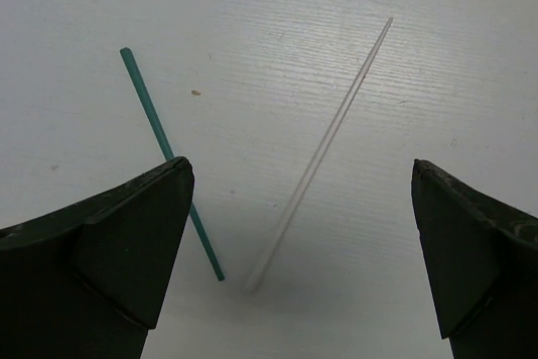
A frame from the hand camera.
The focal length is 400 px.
* **fingertips to the green chopstick at (126, 53) along approach axis (meters):** 0.148
* **sideways alignment to the green chopstick at (126, 53) (meters; count left as positive):** 0.139
